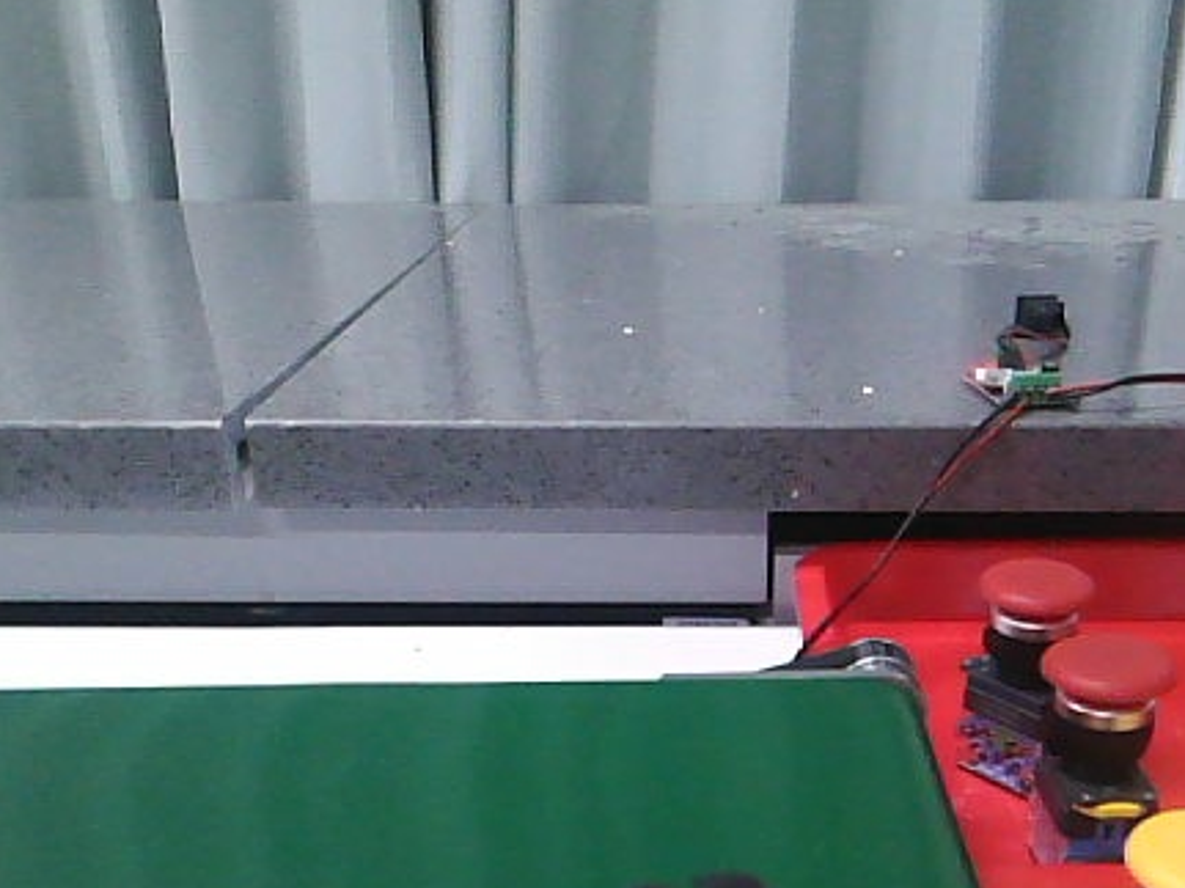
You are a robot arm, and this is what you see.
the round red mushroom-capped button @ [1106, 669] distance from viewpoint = 16 inches
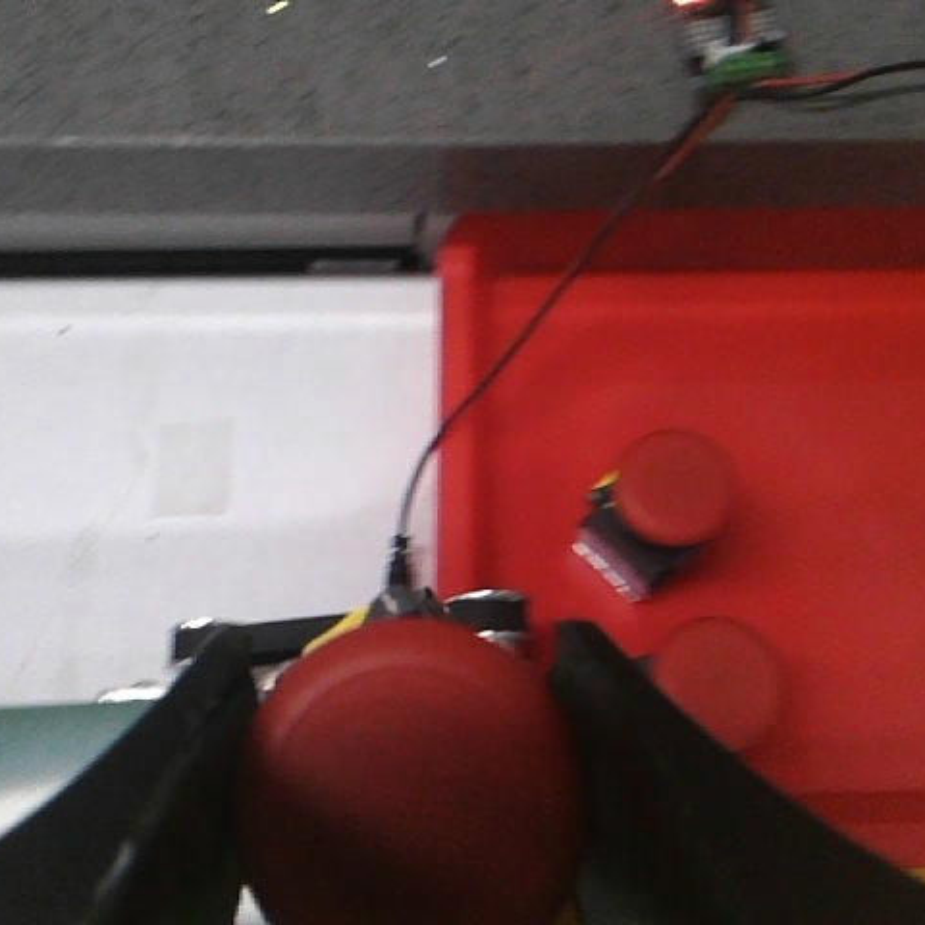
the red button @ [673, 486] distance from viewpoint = 12 inches
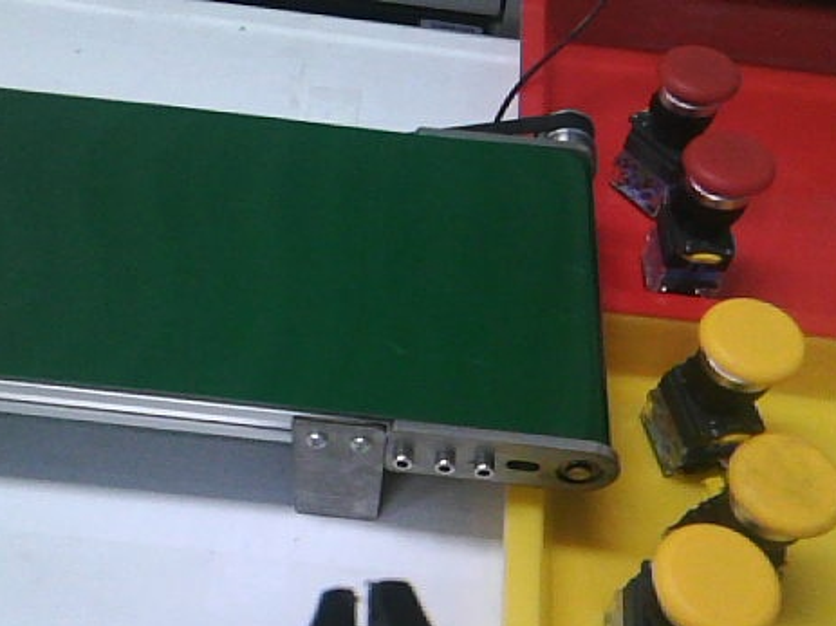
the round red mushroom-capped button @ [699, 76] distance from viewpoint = 16 inches
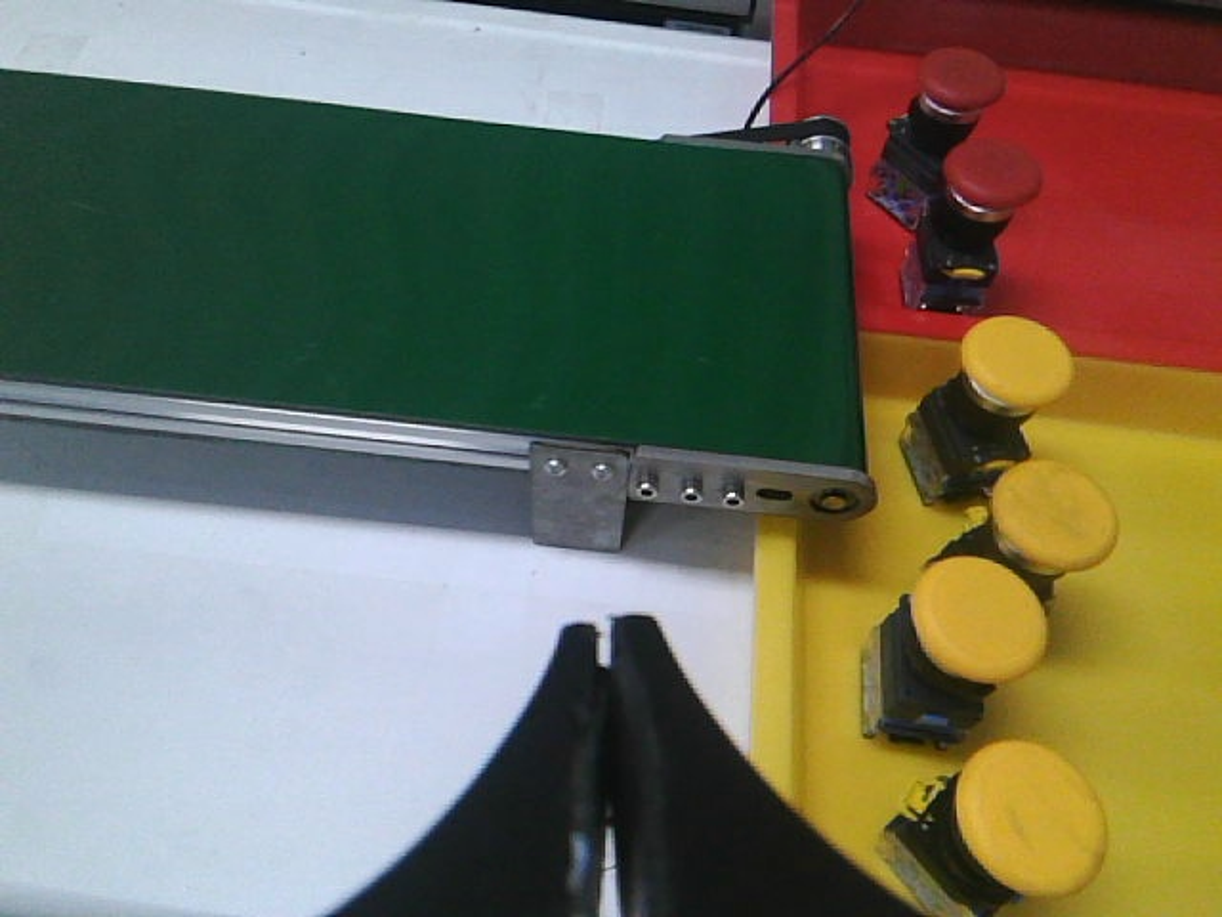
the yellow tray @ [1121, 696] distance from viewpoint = 13 inches
